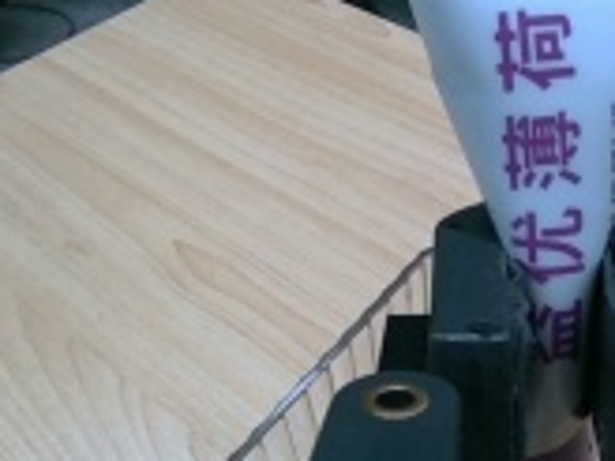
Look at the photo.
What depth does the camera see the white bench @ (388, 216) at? This photo doesn't show any white bench.
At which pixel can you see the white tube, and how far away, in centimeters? (556, 13), 7.7 centimetres
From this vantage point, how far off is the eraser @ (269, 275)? I don't see the eraser anywhere in the frame.
